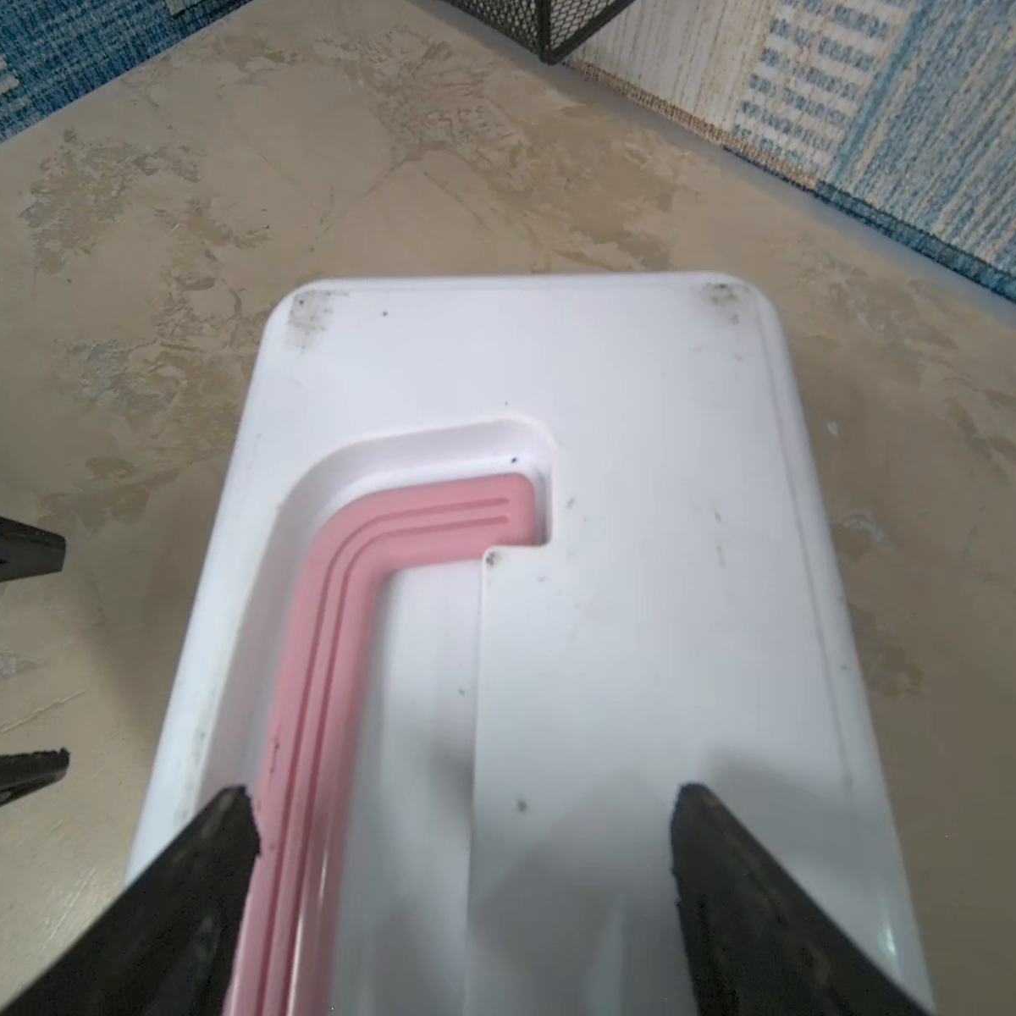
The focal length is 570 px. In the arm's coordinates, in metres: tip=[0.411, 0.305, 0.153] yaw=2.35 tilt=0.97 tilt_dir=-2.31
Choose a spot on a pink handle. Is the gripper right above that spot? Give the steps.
Pink handle: pixel (328, 616)
Spot straight below the gripper: (459, 829)
Error right in the picture ≈ -0.029 m
Error up in the picture ≈ 0.039 m
Picture right, in the arm's axes = (cos(yaw), sin(yaw)) = (cos(2.35), sin(2.35)) = (-0.703, 0.711)
Picture up, in the arm's axes = (-sin(yaw), cos(yaw)) = (-0.711, -0.703)
Move = error right × picture right + error up × picture up = -0.029 × (-0.703, 0.711) + 0.039 × (-0.711, -0.703) = (-0.007, -0.048) m
Target = tip + move = (0.411, 0.305) + (-0.007, -0.048) = (0.404, 0.257) m
Length of the move = √((-0.007)² + (-0.048)²) = 0.049 m
Lined up (within 0.02 m)? 0.049 ≥ 0.02, so no
